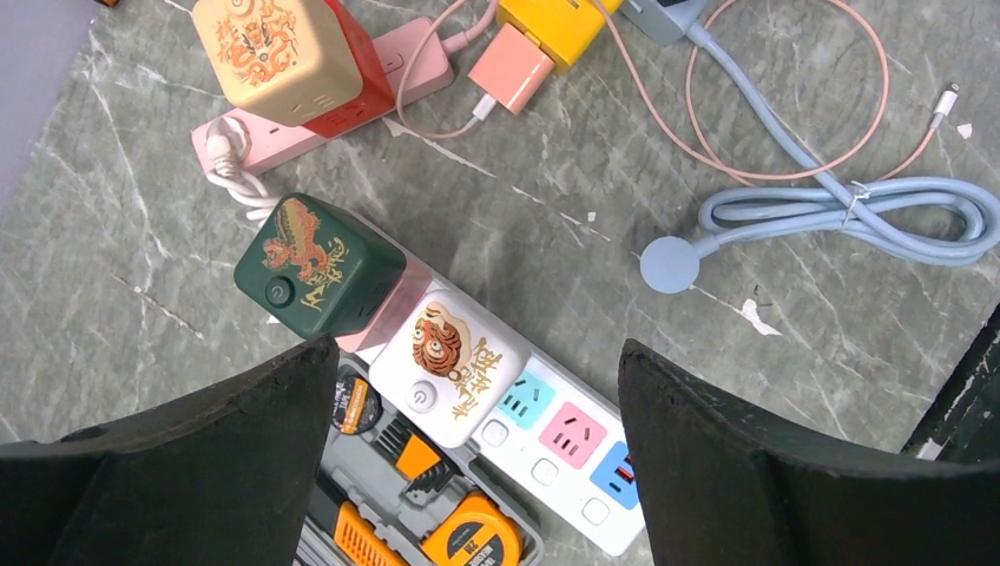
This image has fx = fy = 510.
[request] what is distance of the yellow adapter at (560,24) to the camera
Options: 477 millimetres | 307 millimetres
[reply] 307 millimetres
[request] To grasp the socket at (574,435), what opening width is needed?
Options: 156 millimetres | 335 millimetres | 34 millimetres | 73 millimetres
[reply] 34 millimetres
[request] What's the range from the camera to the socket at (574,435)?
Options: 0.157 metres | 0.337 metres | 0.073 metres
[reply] 0.337 metres
